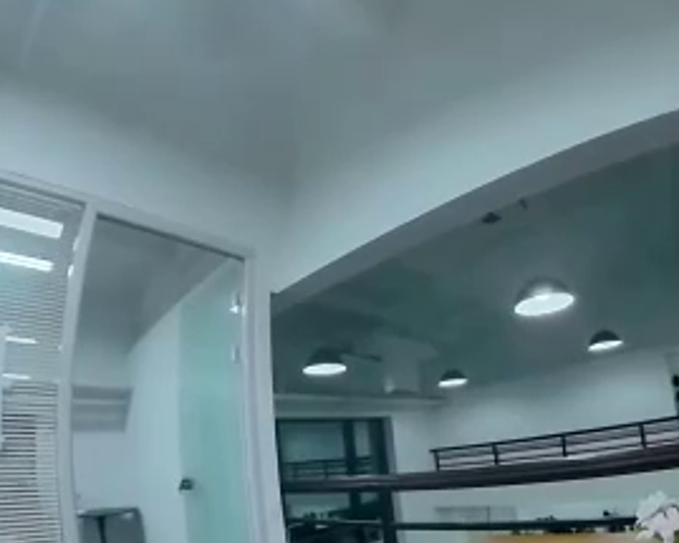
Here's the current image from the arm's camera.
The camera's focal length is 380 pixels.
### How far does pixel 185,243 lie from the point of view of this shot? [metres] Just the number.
2.397

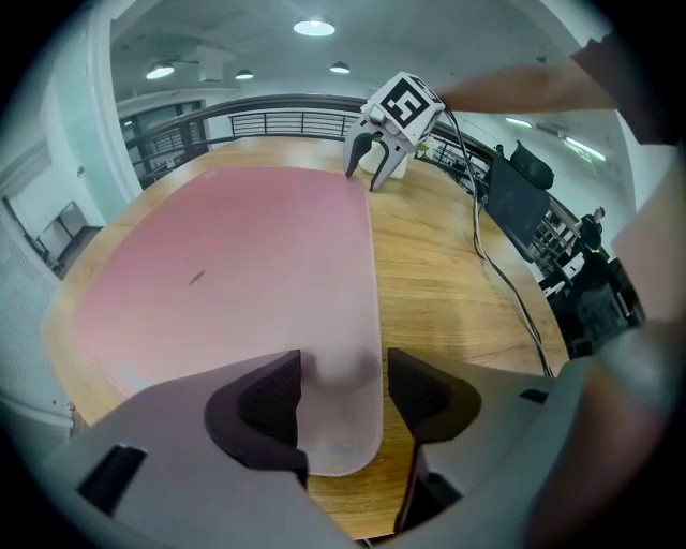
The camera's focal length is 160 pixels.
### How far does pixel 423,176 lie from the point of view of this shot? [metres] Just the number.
0.489

